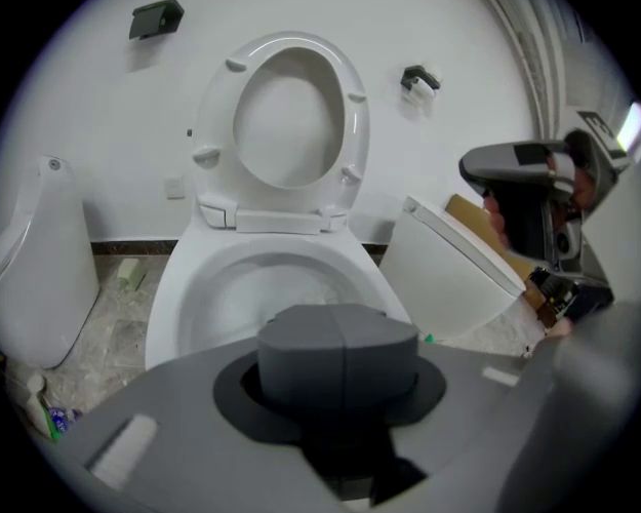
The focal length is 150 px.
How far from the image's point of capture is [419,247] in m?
0.645

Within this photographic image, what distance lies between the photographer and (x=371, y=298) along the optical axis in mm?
254

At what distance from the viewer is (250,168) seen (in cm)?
27.7

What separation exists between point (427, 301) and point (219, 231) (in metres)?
0.817

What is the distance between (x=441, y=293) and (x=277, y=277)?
2.154 ft

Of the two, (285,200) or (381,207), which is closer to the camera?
(285,200)

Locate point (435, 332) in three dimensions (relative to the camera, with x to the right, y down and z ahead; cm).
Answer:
(53.4, 36.0, 57.5)

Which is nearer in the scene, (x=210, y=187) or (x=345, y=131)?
(x=210, y=187)

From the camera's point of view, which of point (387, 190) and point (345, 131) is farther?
point (387, 190)

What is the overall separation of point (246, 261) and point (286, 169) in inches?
8.50

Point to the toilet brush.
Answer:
[36,385]

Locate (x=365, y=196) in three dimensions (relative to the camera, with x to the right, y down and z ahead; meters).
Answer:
(0.250, -0.336, 0.808)

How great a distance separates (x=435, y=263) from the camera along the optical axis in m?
0.573

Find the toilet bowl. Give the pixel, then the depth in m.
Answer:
[240, 293], 0.320 m

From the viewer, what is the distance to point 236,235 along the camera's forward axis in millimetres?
273

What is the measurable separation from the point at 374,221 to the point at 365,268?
0.740 metres

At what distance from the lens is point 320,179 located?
0.939ft

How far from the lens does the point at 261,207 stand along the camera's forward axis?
0.290m

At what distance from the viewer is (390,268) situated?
2.771 ft
